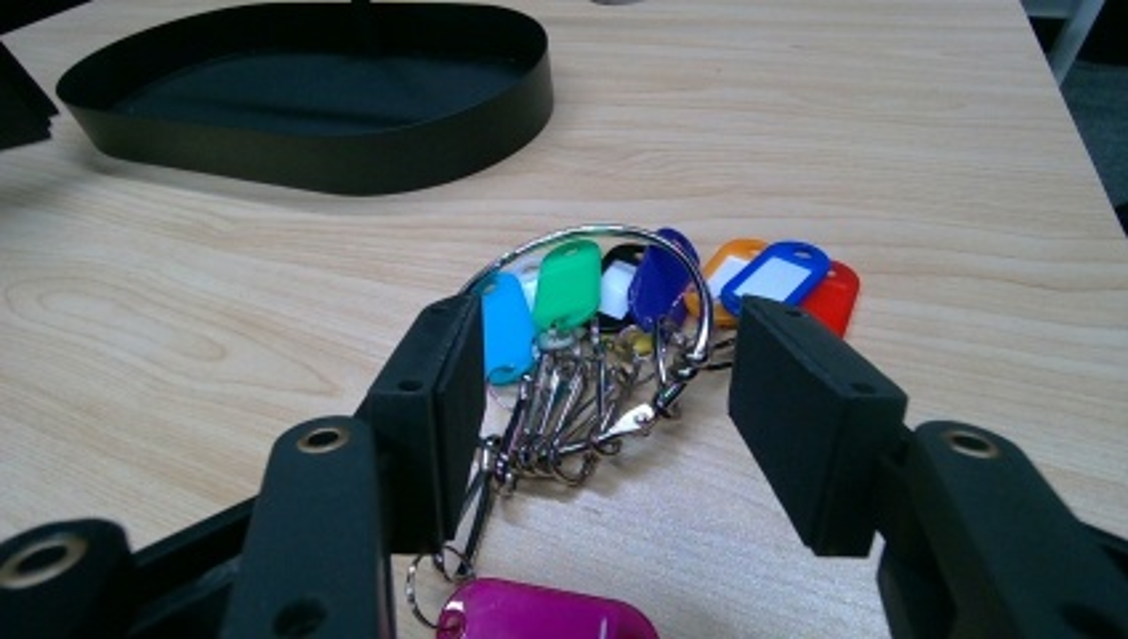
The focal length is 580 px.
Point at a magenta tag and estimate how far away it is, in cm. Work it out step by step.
Location: (538, 613)
Edge pixels: (442, 608), (637, 608)
Size in pixels = 637 - 442 = 195 px
Real size ≈ 4.1 cm
Depth = focal length · real size / size in pixels = 580 · 4.1 / 195 = 12.2 cm
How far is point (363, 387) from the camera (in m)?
0.180
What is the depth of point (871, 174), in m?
0.234
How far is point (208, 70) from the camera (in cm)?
39.3
